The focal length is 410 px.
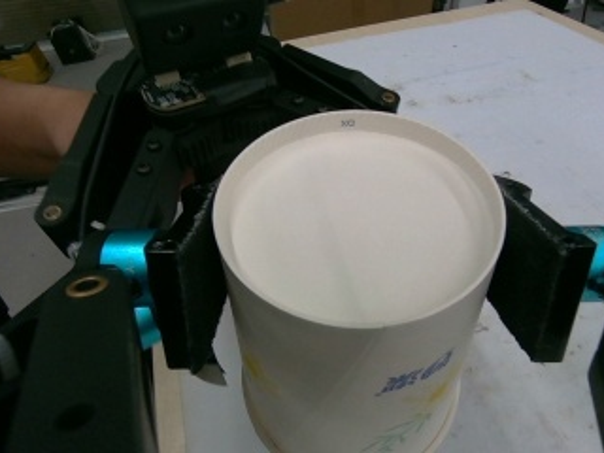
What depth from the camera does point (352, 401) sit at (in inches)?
3.26

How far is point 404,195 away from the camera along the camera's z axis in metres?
0.09

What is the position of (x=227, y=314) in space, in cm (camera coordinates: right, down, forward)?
(-4.4, 5.2, 24.5)

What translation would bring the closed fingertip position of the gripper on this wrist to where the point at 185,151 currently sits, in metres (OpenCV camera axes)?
(-0.055, -0.033, 0.039)

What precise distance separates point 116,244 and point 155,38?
0.09 m

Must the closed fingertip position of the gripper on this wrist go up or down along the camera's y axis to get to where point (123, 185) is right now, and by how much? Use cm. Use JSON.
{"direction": "up", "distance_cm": 1.9}

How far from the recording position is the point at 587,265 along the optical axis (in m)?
0.07

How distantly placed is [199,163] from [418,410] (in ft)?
0.37

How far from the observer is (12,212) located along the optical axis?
1258 millimetres

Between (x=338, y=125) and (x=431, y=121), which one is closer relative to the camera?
(x=338, y=125)

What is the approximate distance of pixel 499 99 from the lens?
1.281 feet

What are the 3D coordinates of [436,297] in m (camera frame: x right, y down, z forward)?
(0.024, 0.013, 0.073)

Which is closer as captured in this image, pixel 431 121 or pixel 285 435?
pixel 285 435

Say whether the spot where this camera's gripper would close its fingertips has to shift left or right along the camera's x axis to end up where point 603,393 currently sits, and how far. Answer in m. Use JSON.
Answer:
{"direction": "right", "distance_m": 0.040}

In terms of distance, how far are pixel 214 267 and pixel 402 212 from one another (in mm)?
42

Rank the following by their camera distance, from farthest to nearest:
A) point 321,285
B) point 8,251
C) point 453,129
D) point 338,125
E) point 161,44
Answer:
point 8,251 → point 453,129 → point 161,44 → point 338,125 → point 321,285

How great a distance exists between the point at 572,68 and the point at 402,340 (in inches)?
19.08

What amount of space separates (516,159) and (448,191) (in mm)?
279

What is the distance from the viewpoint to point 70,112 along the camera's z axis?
246 millimetres

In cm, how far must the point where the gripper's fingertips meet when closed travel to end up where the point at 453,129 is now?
29.2

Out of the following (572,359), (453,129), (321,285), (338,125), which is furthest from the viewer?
(453,129)

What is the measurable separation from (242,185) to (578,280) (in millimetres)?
68

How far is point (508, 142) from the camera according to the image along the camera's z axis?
1.117 ft

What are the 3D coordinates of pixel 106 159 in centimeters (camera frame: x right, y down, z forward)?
(-6.5, -2.2, 13.9)

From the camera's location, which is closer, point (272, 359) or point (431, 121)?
point (272, 359)

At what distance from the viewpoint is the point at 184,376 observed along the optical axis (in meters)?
0.22

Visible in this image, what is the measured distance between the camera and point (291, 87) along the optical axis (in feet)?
0.54
